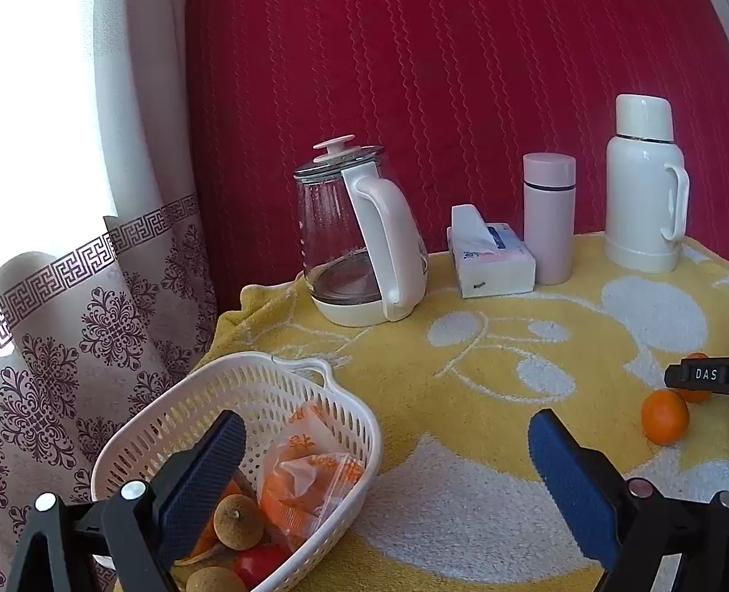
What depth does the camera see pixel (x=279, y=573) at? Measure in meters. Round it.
0.11 meters
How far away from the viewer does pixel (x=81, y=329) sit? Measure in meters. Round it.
0.45 meters
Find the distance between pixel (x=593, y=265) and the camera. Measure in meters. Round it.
0.44 meters
